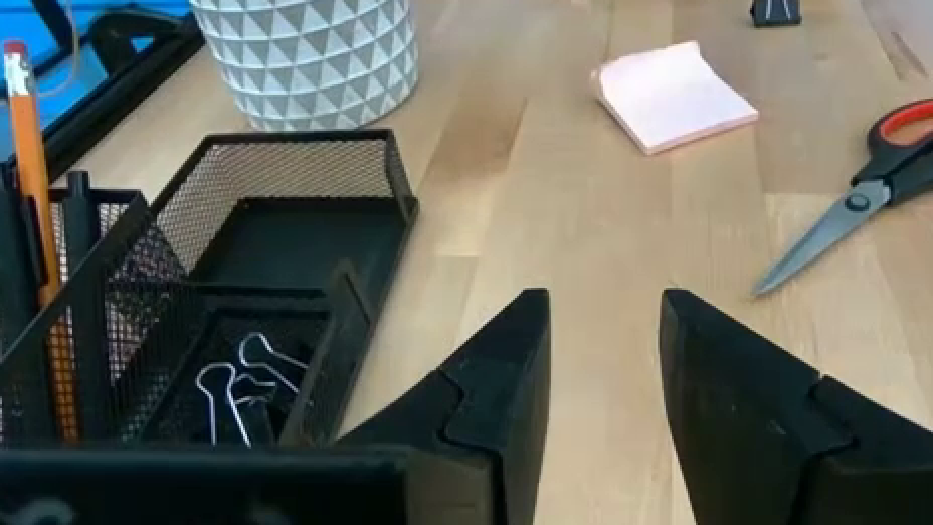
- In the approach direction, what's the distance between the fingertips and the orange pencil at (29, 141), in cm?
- 11.2 cm.
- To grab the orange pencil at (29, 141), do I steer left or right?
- Left.
